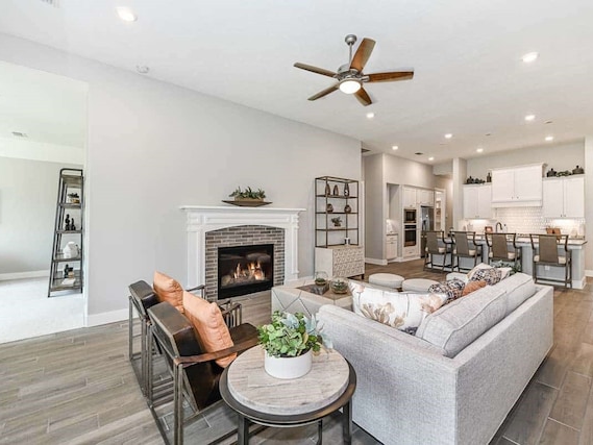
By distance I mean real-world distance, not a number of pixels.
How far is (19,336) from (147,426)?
99.9 inches

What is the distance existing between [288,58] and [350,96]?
55.1 inches

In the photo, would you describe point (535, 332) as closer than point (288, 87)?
Yes

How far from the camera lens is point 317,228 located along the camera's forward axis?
19.8ft

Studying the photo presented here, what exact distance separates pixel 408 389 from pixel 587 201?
7730 mm

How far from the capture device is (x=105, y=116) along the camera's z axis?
12.1ft

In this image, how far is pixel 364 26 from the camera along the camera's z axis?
2.82m

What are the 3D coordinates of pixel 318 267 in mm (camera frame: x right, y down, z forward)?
(450, 903, 5886)

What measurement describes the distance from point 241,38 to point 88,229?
283 cm

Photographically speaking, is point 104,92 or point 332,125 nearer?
point 104,92

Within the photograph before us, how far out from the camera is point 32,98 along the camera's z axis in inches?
173

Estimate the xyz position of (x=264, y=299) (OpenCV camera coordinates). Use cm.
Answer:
(-51, 125, 476)

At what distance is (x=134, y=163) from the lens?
3.90 metres

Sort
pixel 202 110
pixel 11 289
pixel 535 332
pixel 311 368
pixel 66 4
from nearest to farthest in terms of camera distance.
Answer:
1. pixel 311 368
2. pixel 535 332
3. pixel 66 4
4. pixel 202 110
5. pixel 11 289

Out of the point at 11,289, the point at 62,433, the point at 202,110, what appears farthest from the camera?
the point at 11,289

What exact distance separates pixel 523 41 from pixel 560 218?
5.73 m

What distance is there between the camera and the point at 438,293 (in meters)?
2.05

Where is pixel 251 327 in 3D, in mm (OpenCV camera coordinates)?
(-367, 873, 2446)

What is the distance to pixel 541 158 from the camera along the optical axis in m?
7.38

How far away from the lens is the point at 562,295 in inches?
193

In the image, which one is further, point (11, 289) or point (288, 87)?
point (11, 289)

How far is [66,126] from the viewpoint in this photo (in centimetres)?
570

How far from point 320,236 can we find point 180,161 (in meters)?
3.08
